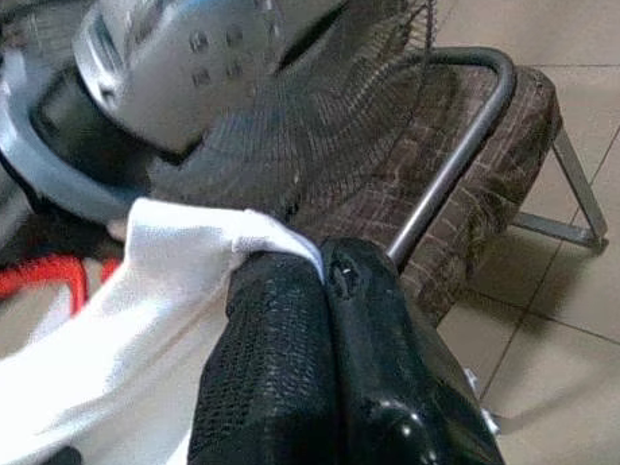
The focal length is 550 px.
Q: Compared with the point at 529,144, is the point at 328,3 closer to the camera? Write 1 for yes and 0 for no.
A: 1
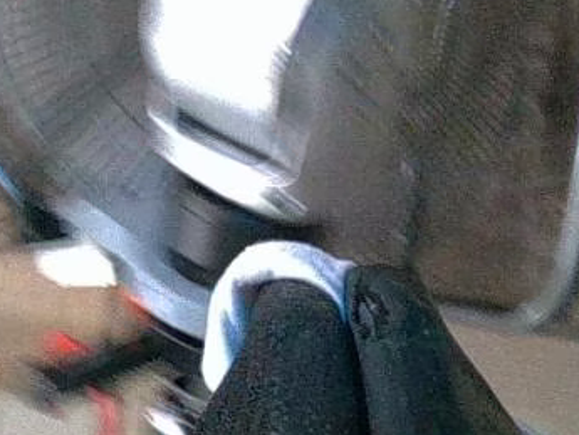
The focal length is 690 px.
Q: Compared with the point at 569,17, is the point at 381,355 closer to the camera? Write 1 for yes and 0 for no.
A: 1
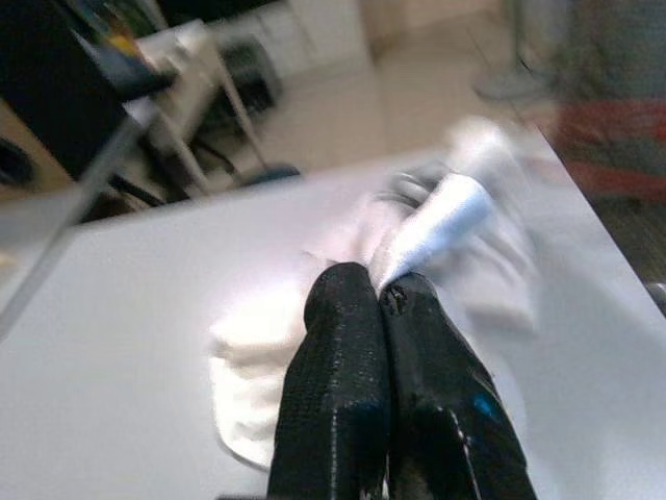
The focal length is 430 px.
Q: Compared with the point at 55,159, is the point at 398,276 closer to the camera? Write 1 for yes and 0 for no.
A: 1
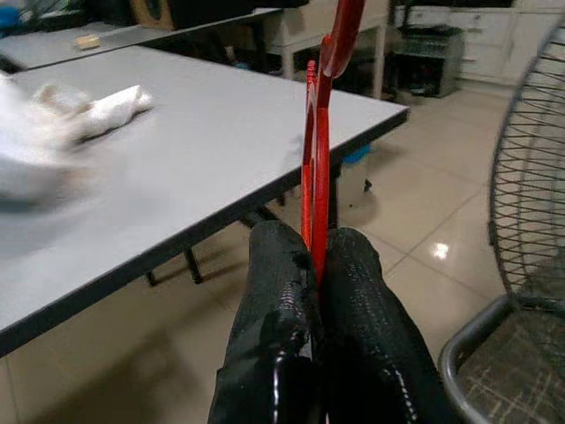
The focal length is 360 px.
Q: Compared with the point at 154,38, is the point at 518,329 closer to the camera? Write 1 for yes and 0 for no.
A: 1
